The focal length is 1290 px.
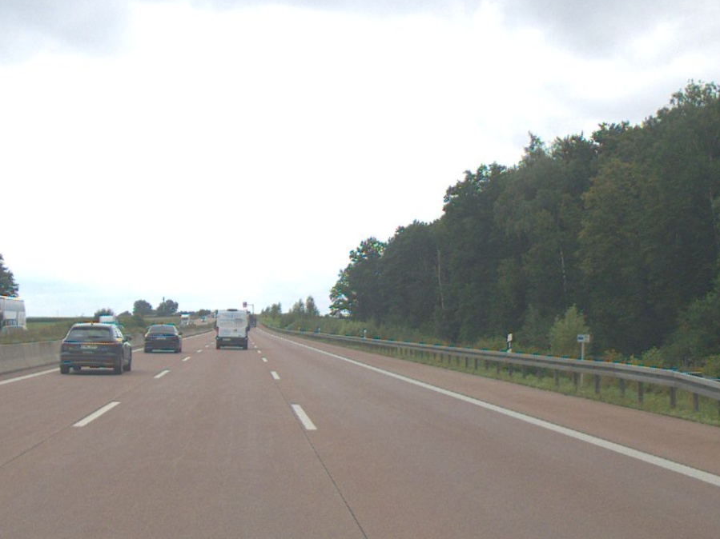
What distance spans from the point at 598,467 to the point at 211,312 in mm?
66074

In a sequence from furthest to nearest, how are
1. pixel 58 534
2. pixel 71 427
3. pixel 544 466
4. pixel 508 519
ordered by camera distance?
pixel 71 427 → pixel 544 466 → pixel 508 519 → pixel 58 534

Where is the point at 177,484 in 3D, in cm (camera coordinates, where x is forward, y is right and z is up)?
(1238, -177, -198)

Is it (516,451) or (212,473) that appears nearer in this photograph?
(212,473)

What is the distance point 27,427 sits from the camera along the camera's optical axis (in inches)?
741

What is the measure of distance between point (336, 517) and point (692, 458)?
6.56 m

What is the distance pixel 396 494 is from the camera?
11.9 m

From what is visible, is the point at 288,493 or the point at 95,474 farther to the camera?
the point at 95,474

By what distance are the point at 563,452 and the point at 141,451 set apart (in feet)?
17.2

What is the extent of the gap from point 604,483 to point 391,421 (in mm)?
8180

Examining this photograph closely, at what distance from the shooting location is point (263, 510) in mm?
10709

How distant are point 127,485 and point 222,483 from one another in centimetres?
92

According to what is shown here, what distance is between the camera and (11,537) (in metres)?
9.15

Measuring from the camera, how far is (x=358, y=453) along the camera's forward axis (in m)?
15.7

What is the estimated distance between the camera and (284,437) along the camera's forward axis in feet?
57.9

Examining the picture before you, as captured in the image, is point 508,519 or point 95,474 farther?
point 95,474

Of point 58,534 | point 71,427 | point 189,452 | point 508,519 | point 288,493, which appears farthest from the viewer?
point 71,427

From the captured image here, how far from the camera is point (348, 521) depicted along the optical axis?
399 inches

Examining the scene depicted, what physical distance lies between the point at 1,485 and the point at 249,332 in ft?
222

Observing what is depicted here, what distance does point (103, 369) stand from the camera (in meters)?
36.6

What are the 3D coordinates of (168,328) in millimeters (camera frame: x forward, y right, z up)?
(65678, -9787, -2862)

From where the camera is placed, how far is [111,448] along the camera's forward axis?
1590 centimetres

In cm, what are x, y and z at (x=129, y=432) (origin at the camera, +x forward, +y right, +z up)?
(1809, -326, -219)
